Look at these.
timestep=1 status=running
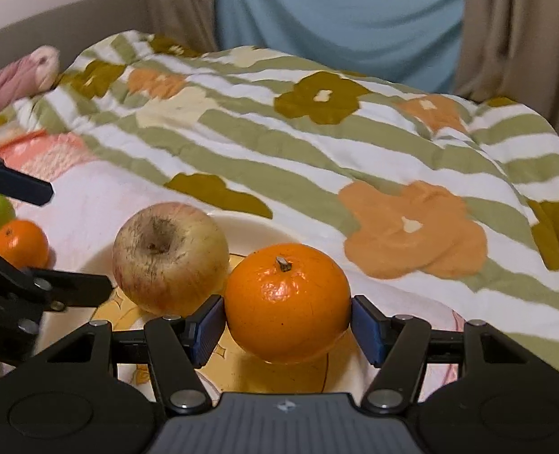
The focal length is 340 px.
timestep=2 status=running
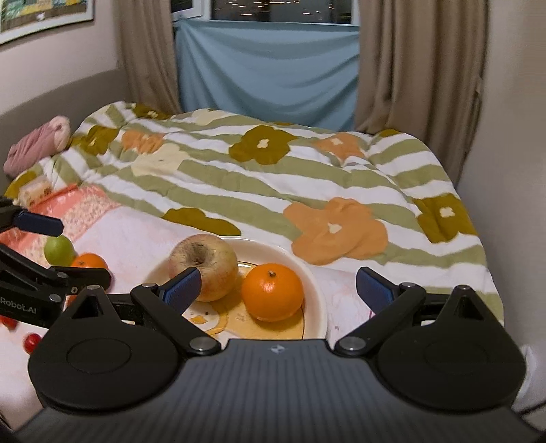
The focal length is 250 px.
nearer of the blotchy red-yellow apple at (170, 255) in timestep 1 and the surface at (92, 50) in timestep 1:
the blotchy red-yellow apple at (170, 255) in timestep 1
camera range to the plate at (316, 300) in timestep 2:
9.4 inches
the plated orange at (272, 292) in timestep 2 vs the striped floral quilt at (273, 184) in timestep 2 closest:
the plated orange
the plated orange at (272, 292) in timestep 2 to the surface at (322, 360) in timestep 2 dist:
7.0 inches
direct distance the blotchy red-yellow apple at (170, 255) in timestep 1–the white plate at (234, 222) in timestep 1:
2.9 inches
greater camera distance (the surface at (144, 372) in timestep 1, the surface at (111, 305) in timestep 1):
the surface at (111, 305) in timestep 1
